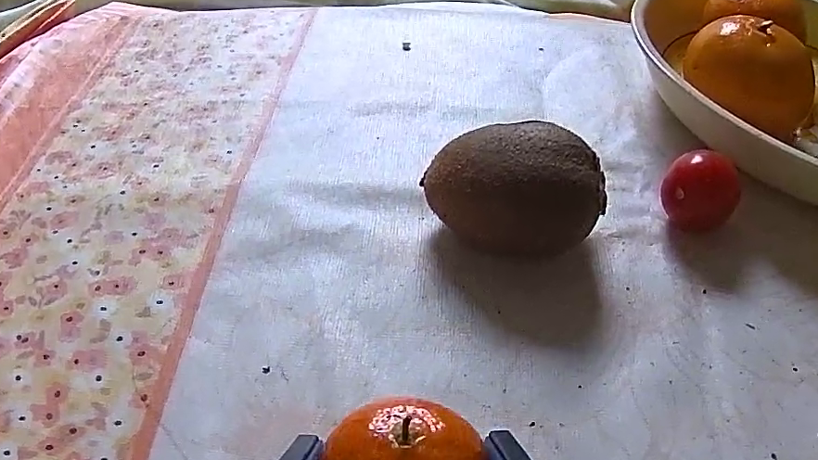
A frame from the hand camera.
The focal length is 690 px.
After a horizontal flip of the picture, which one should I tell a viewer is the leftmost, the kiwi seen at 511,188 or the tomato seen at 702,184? The tomato
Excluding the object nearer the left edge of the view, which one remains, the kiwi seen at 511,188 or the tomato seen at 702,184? The tomato
